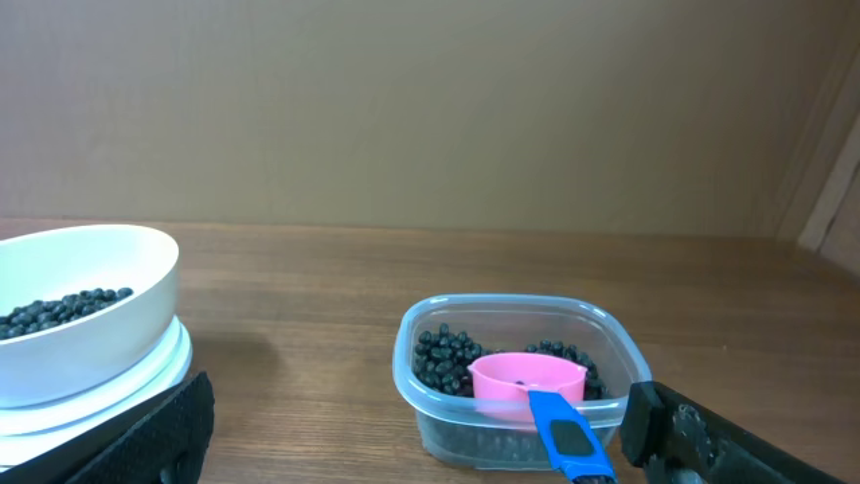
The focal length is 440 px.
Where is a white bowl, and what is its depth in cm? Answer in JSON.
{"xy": [58, 262], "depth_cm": 35.9}
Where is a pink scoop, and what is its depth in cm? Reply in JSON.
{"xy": [497, 387], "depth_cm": 26.6}
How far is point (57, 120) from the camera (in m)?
0.58
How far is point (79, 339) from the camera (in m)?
0.25
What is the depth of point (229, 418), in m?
0.32
